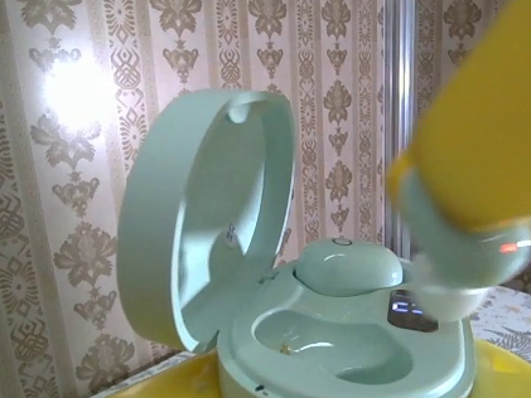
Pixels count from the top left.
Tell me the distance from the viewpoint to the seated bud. The seated bud lies at roughly 93 mm from the camera.
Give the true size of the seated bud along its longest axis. Along its longest axis, the seated bud measures 21 mm.
